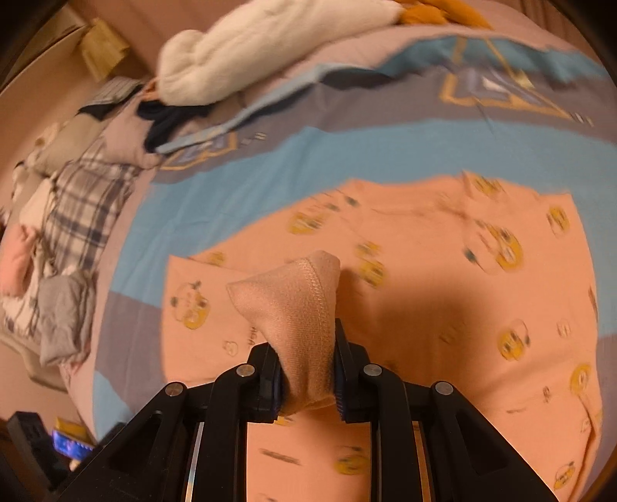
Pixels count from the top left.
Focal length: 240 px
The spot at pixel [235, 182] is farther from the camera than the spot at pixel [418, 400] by 10 inches.
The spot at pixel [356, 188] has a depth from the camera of 8 inches.
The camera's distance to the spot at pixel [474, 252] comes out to 6 inches.
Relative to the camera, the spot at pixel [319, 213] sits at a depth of 8 inches.
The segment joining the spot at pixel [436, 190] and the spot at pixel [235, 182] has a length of 10 inches.
